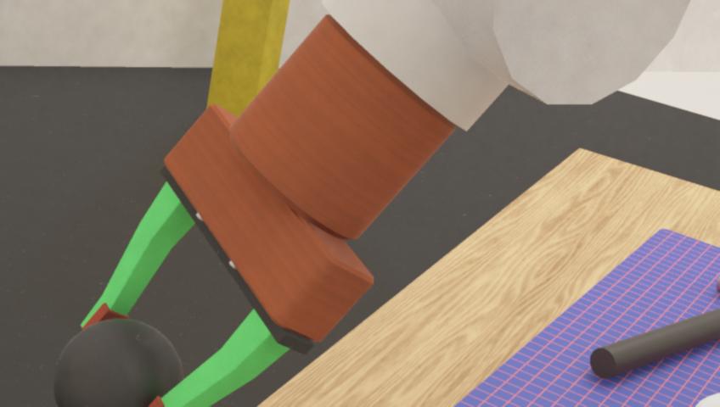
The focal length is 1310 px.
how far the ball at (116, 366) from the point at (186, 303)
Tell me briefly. approx 2.48 m
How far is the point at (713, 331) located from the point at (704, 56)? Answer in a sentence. I get 5.39 m.
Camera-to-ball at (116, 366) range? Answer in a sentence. It's about 0.55 m away.
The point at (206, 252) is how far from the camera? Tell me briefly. Roughly 3.29 m from the viewpoint.
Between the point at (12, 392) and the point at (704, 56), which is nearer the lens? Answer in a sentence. The point at (12, 392) sits closer.
